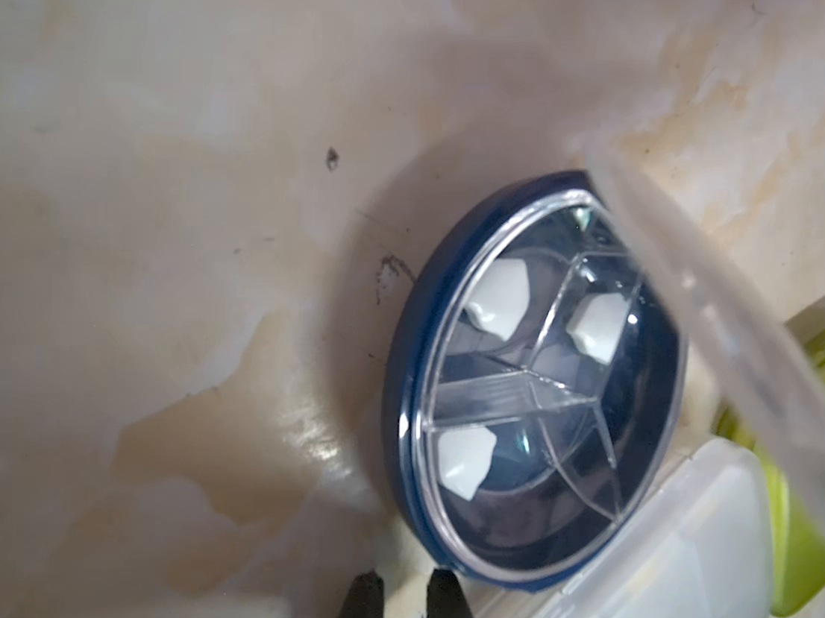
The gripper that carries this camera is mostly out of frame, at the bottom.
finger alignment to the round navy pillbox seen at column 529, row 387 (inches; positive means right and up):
[1.1, 1.2]
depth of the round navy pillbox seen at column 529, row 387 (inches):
4.0
